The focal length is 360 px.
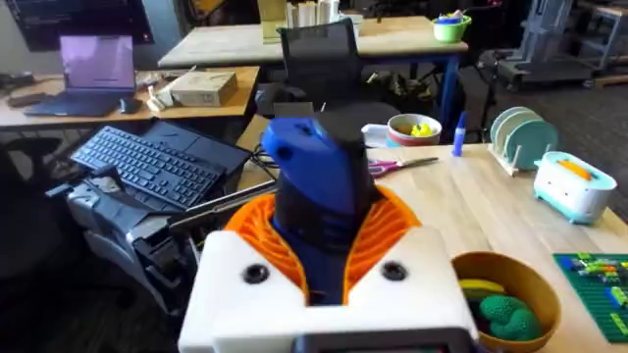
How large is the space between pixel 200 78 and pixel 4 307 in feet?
4.188

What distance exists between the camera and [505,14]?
12.602 feet

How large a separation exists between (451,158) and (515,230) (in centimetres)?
27.0

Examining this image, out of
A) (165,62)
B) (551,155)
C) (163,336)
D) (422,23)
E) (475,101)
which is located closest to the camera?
(551,155)

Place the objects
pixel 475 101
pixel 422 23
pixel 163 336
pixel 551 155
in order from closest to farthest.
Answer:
pixel 551 155 → pixel 163 336 → pixel 422 23 → pixel 475 101

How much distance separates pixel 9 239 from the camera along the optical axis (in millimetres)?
1195

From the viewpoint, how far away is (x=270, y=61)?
68.09 inches

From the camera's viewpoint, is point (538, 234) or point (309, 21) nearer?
point (538, 234)

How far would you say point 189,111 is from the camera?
1.264 metres

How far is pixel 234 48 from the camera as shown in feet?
6.106

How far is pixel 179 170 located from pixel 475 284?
23.85 inches

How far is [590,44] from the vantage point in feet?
10.651

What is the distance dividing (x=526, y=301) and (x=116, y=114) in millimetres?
1373

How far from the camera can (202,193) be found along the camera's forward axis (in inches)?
28.26

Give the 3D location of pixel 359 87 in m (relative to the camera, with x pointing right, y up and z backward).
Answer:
(0.208, 0.424, -1.813)

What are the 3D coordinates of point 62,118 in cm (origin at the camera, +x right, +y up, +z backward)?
(-94.4, 19.7, -132.2)

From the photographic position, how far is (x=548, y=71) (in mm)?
3189

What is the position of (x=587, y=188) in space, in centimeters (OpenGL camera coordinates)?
(49.2, -3.2, -65.6)

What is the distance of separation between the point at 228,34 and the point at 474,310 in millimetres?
2045

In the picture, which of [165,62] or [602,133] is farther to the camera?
[602,133]

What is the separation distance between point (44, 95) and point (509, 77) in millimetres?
3335

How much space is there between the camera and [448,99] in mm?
1996

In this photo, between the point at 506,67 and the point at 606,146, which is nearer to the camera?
the point at 606,146
